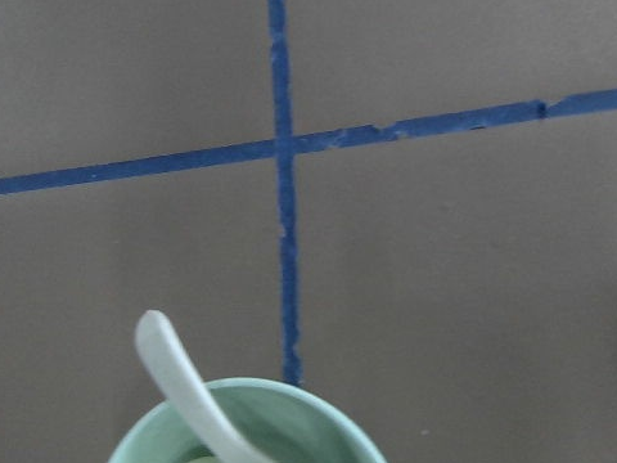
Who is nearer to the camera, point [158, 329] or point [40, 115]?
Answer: Point [158, 329].
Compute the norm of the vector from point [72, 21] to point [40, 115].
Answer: 61 millimetres.
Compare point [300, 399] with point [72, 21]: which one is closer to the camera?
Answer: Point [300, 399].
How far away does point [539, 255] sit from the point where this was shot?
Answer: 273 millimetres.
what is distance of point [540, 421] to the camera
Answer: 263 millimetres.
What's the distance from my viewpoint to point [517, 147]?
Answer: 283 millimetres.
